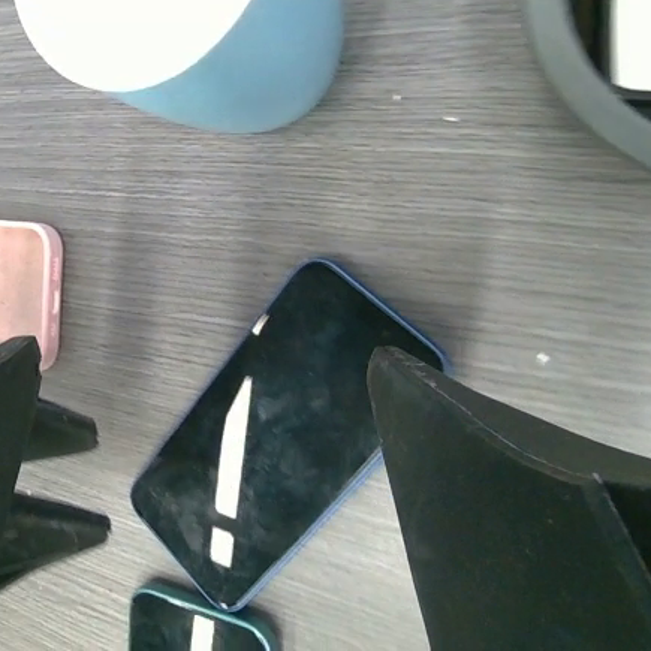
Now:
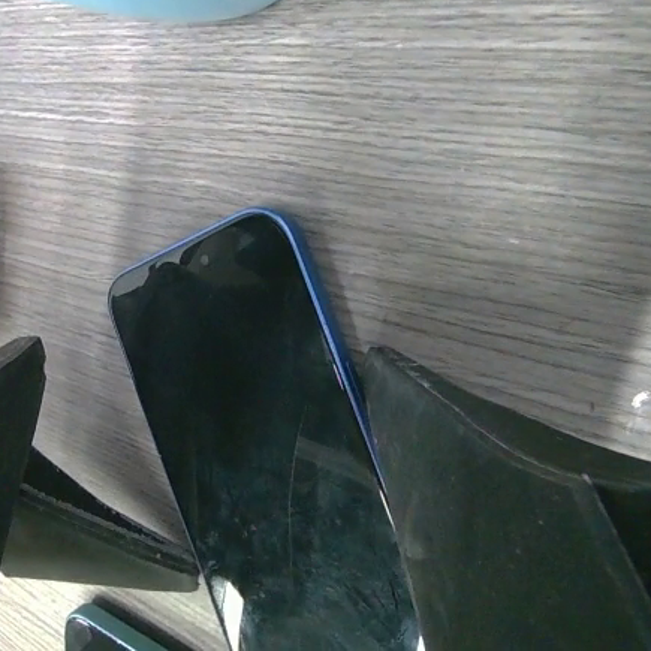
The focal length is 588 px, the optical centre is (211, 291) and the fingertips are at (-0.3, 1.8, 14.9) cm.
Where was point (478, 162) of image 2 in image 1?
[435, 220]
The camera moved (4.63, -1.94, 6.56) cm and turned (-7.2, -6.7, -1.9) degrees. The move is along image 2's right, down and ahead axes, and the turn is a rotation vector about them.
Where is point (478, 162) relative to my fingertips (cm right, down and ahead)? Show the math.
Match in image 1: (435, 220)
Lens distortion: small
With the camera's turn undone = (435, 220) rotated by (7.2, 6.7, 1.9) degrees = (528, 147)
Parallax in x = 528 - 478 = 50 px
Pixels from centre = 528 - 211 = 317 px
Depth = (focal length × move right - pixels from centre × move ahead) / parallax = (588 × 4.63 - 317 × 6.56) / 50 = (2722.44 - 2079.52) / 50 = 642.92 / 50 = 12.9 cm
Right of the camera = (x - centre x) × depth / focal length = (478 - 211) × 12.9 / 588 = 5.9 cm
Down from the camera = (y - centre y) × depth / focal length = (162 - 291) × 12.9 / 588 = -2.8 cm
Offset = (right, down, depth) - fingertips = (5.9, -2.8, 12.9) - (-0.3, 1.8, 14.9) = (6.2, -4.6, -2.0) cm
Between the fingers? no
